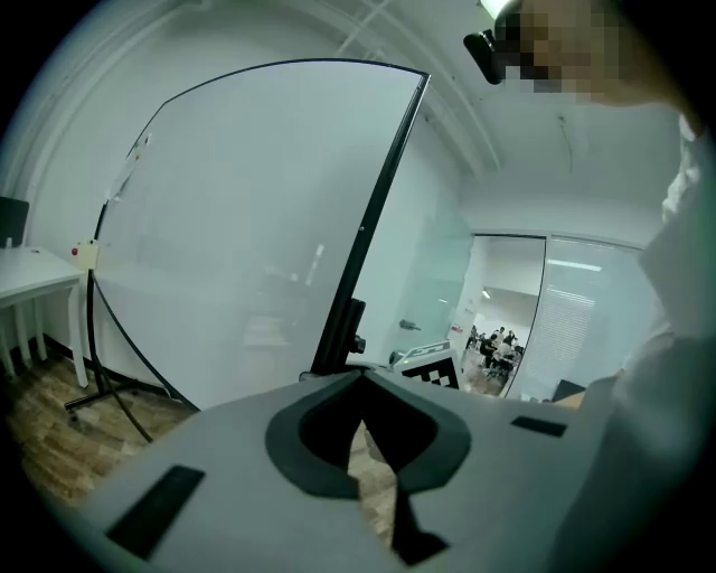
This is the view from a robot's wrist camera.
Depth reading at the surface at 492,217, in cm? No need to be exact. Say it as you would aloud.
one hundred sixty-eight centimetres
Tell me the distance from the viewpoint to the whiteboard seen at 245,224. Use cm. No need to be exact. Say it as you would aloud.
twenty-two centimetres
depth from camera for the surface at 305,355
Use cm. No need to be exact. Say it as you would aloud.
twenty-two centimetres
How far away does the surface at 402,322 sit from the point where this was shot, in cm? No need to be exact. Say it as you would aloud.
one hundred fifty-one centimetres
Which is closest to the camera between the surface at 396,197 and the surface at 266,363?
the surface at 266,363
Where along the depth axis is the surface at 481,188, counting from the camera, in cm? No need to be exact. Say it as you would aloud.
one hundred eighty-six centimetres
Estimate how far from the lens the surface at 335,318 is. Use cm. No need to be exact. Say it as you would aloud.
twenty-one centimetres
